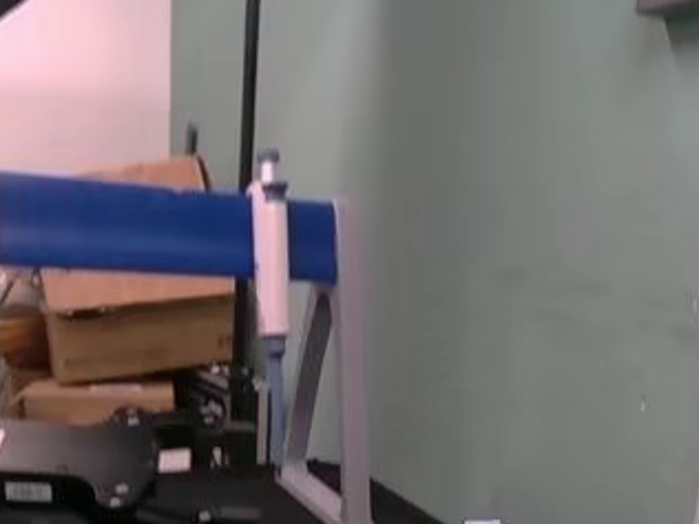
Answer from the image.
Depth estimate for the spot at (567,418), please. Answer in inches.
Roughly 39.2 inches.
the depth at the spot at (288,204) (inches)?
Depth: 28.0 inches.
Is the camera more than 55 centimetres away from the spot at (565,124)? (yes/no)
Yes
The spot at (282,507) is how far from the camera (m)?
Around 0.747 metres.
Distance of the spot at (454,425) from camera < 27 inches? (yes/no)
No
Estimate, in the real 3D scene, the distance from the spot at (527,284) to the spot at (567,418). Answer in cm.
Just about 17.8 centimetres.
